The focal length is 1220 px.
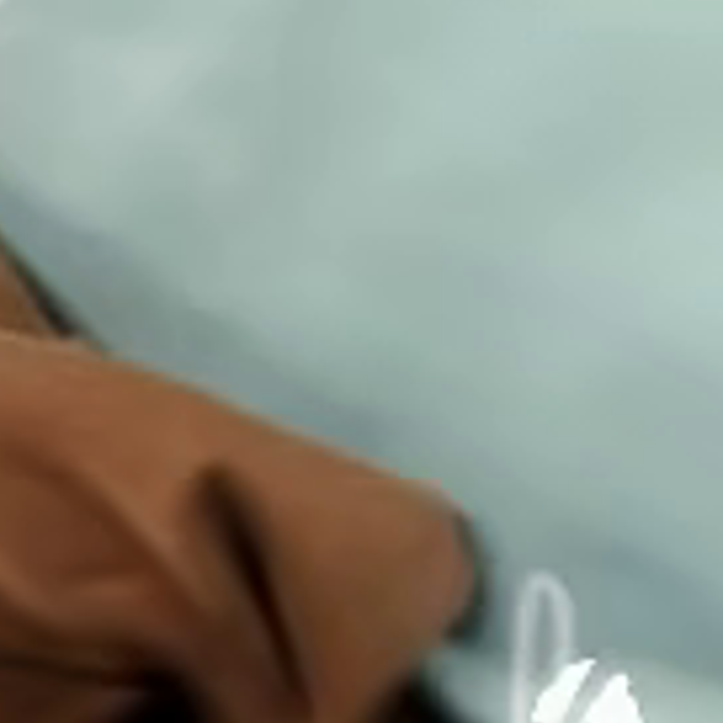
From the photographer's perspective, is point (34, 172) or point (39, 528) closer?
point (39, 528)

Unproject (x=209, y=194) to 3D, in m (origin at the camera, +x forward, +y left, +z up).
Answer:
(0.163, 0.020, 0.022)

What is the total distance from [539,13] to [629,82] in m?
0.01

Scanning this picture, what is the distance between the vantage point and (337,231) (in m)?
0.15

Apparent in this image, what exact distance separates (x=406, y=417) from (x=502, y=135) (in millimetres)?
39

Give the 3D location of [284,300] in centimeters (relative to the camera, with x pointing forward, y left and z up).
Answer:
(16.2, 1.0, 0.8)

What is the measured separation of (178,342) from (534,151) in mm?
65

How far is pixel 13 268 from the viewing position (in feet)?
0.62

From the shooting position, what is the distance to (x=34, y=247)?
0.19 m

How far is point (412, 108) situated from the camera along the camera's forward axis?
140 millimetres

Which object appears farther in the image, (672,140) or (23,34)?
(23,34)

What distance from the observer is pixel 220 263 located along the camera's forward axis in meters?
0.17

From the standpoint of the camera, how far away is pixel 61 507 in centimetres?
12.8

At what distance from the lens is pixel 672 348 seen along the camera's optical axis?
0.429 feet

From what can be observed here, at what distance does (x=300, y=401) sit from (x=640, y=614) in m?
0.05

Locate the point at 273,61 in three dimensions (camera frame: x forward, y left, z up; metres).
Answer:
(0.149, 0.011, 0.036)

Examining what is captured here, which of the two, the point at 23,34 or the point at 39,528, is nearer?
the point at 39,528

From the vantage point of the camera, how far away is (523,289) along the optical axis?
13.9 centimetres

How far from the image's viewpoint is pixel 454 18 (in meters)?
0.13

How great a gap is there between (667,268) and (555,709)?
62mm

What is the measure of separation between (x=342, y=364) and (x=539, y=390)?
28 millimetres
